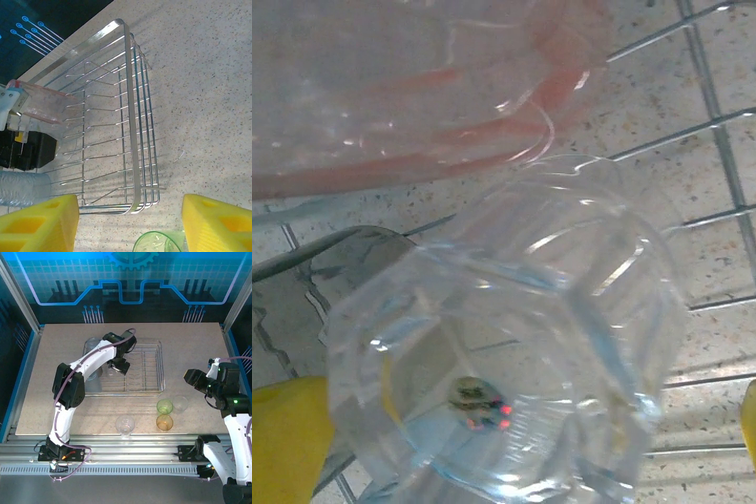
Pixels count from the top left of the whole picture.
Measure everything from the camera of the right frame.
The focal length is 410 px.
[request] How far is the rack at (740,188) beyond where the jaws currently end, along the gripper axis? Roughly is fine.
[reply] 0.08 m
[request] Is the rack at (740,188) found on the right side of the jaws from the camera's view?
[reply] yes
